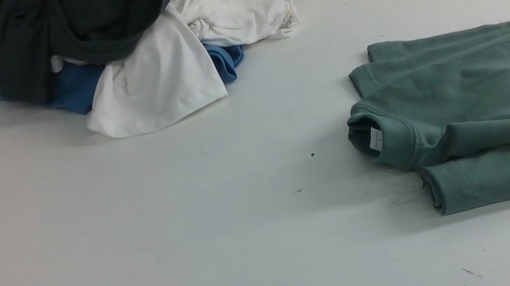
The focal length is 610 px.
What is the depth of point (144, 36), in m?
0.610
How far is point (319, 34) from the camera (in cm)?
69.1
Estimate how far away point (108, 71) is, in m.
0.616
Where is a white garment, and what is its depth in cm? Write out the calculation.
Pixel: (161, 84)
Opposite edges: (92, 107), (203, 47)
Span in pixels = √((203 - 92)² + (107 - 47)²) = 126 px
Real span ≈ 12.6 cm
Distance = focal length · real span / span in pixels = 610 · 12.6 / 126 = 61.0 cm
